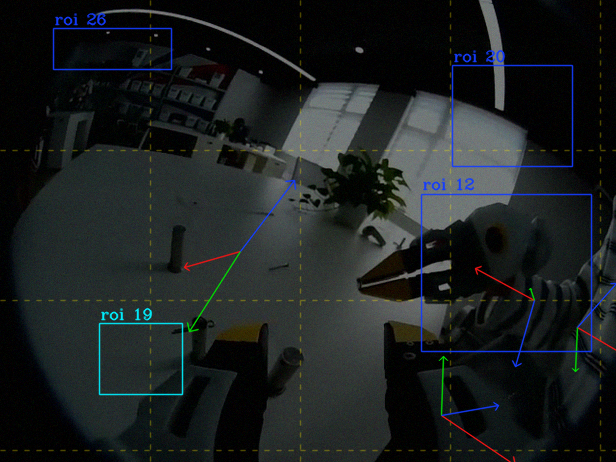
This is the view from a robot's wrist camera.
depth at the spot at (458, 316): 106.1 cm
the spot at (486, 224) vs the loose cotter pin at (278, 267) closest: the spot at (486, 224)
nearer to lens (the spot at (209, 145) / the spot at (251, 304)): the spot at (251, 304)
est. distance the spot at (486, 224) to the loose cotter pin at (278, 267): 33.5 cm
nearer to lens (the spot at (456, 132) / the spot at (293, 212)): the spot at (293, 212)
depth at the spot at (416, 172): 238.5 cm
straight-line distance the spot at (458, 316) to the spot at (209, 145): 325.6 cm
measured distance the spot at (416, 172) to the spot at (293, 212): 225.0 cm
